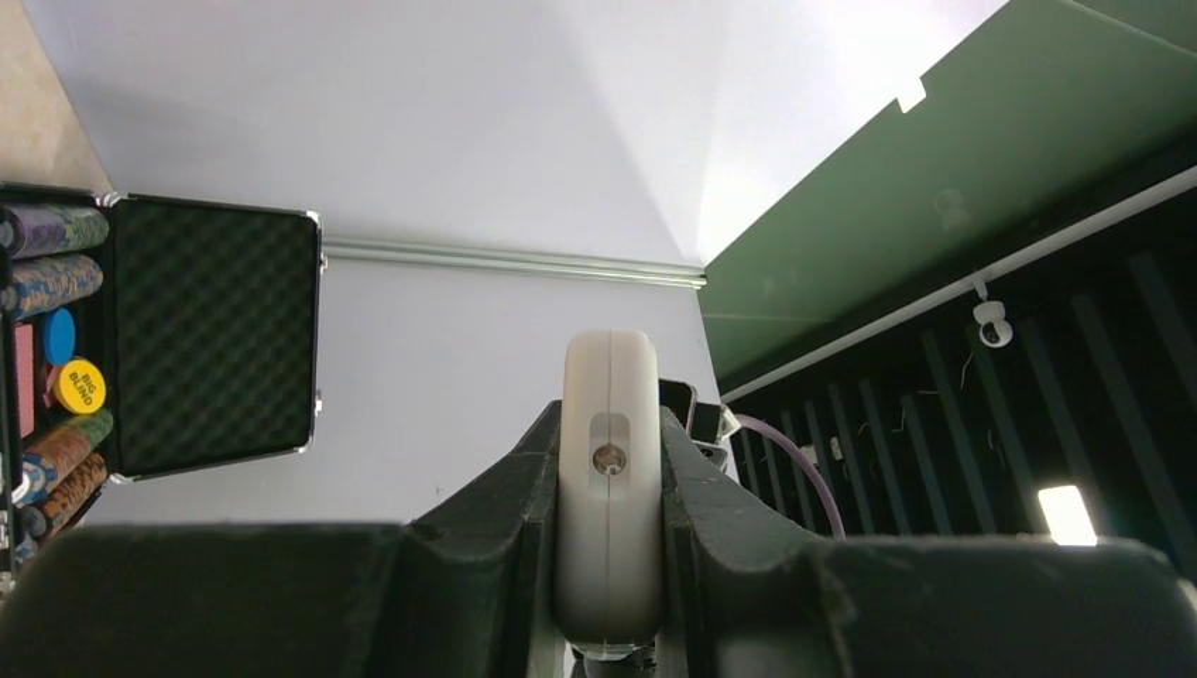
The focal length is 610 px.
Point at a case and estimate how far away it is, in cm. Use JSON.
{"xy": [196, 324], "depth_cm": 66.7}
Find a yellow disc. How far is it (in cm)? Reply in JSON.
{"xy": [81, 389], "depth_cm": 55.6}
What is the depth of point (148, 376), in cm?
64.5
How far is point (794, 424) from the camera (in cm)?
271.0
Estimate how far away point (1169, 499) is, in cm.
148.3
